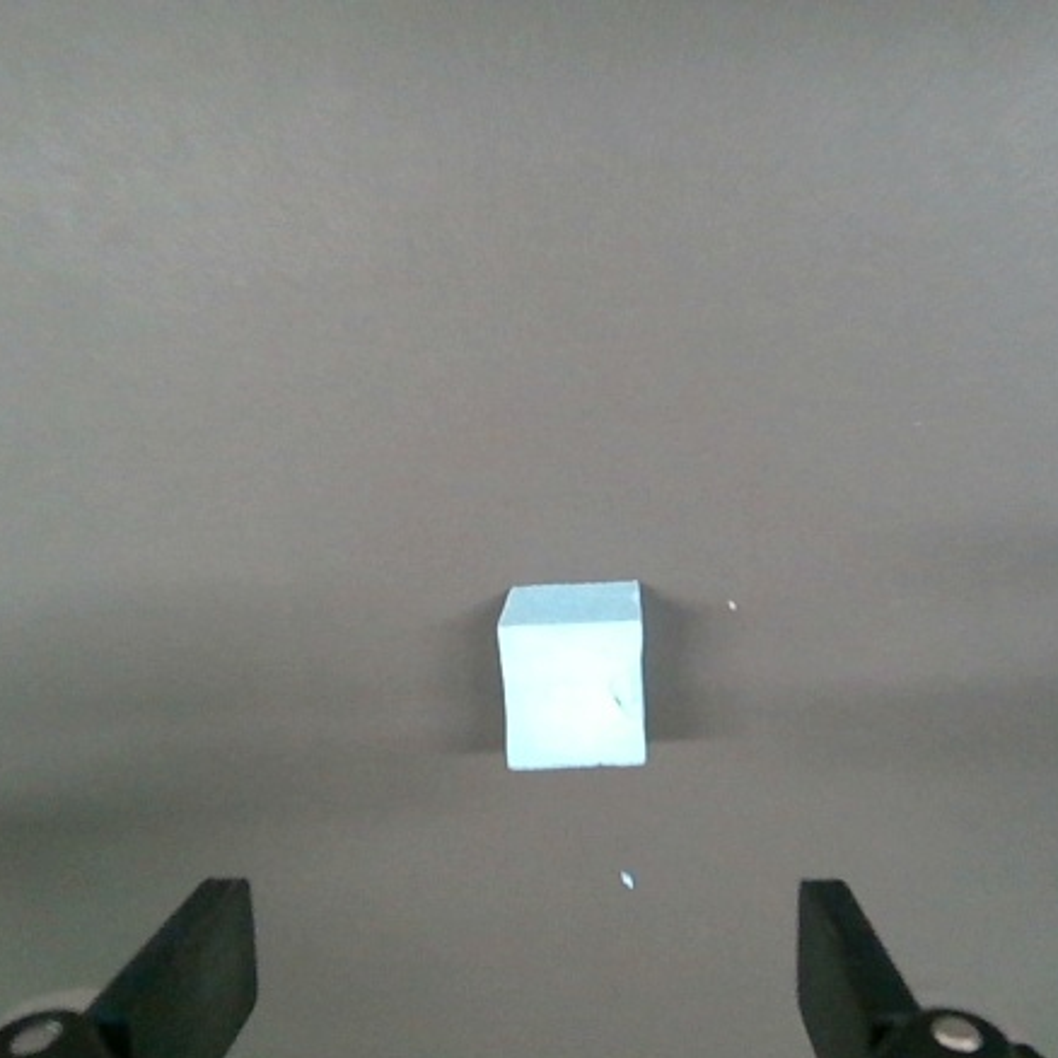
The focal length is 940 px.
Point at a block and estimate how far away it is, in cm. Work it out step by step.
Location: (571, 638)
Endpoints: (568, 586), (575, 767)
Span in pixels = sqrt((575 - 568)^2 + (767 - 586)^2) = 181 px
True span ≈ 7.8 cm
Depth = focal length * true span / span in pixels = 940 * 7.8 / 181 = 40.5 cm
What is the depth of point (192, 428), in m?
0.412
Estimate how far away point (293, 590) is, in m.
0.431
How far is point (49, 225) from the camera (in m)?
0.392
